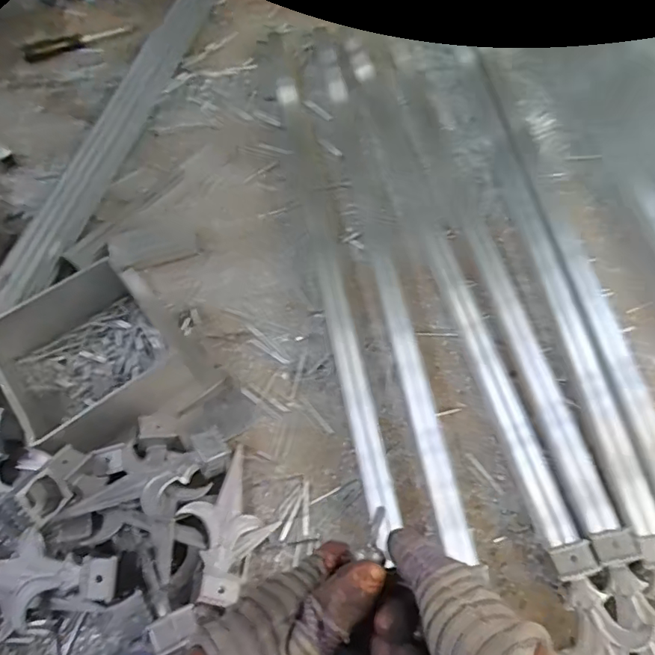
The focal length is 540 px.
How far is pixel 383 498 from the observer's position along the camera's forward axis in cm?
49.6

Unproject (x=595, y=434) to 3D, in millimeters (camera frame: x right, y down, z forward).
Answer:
(264, 105, 532)

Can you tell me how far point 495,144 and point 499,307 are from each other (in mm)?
275

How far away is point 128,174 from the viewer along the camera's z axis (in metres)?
0.734

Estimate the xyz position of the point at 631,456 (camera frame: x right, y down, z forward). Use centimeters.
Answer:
(28.9, 12.3, 51.4)

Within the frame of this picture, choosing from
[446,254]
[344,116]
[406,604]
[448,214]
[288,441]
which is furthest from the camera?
[344,116]

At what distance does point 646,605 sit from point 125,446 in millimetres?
477

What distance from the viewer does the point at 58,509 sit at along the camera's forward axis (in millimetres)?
457

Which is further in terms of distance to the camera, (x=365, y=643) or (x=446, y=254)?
(x=446, y=254)

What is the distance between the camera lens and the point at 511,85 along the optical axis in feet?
2.621

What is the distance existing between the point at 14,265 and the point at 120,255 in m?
0.111

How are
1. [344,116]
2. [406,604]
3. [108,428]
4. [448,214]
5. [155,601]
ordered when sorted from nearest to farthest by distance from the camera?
1. [406,604]
2. [155,601]
3. [108,428]
4. [448,214]
5. [344,116]

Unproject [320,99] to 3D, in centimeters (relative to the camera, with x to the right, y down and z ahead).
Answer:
(-1.1, -34.0, 80.4)

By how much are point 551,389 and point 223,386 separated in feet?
1.117

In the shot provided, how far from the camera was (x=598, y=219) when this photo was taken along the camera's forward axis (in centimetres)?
68.2

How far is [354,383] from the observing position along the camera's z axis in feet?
1.828

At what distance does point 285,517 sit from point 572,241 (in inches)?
18.55

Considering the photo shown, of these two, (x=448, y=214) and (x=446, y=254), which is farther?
(x=448, y=214)

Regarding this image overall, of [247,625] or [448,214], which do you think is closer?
[247,625]

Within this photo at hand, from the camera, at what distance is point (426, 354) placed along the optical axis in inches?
23.59

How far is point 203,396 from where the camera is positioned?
0.563 metres

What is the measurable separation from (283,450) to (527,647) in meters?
0.362

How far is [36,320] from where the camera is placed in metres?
0.583
